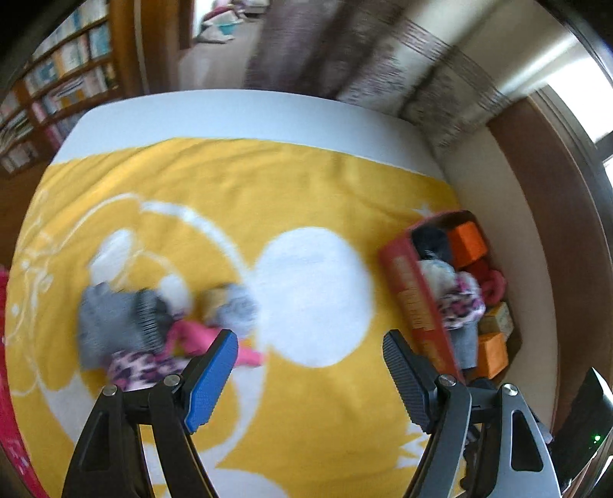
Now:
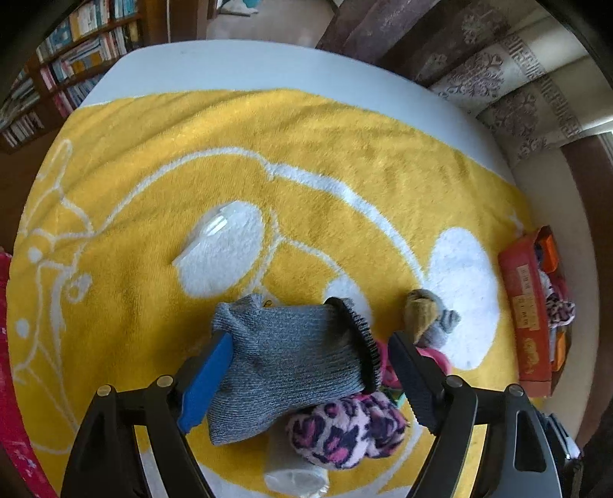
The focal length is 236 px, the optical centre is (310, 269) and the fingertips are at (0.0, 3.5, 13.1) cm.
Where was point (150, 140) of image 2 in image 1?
[85, 192]
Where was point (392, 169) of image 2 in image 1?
[239, 186]
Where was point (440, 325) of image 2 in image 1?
[227, 310]
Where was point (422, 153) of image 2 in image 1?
[283, 164]
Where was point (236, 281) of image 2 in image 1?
[114, 277]
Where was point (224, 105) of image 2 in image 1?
[127, 162]
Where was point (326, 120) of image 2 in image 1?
[191, 159]
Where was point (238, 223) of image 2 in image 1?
[120, 243]
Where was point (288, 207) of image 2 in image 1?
[148, 229]
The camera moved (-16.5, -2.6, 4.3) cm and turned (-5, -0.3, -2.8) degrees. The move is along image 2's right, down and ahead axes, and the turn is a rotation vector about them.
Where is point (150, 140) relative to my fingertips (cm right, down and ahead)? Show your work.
Same point in image 1: (85, 192)
Lens distortion: too large to triangulate
Estimated depth ≈ 14.3 cm
Right of the camera ≈ -13.5 cm
Down from the camera ≈ -10.9 cm
Offset = (right, down, depth) - fingertips = (-13.5, -10.9, 14.3) - (0.0, 3.5, 13.1) = (-13.5, -14.4, 1.2) cm
Is that point where the fingertips would close? no
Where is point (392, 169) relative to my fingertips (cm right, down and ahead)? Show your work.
Same point in image 1: (239, 186)
Lens distortion: too large to triangulate
Estimated depth ≈ 21.5 cm
Right of the camera ≈ 8.3 cm
Down from the camera ≈ -10.2 cm
Offset = (right, down, depth) - fingertips = (8.3, -10.2, 21.5) - (0.0, 3.5, 13.1) = (8.3, -13.7, 8.4) cm
Is that point where the fingertips would close? no
